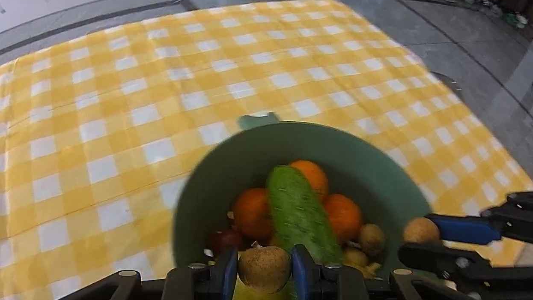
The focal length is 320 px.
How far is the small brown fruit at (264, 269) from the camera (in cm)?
15.2
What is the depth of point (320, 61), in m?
0.467
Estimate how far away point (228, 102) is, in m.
0.373
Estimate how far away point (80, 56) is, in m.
0.383
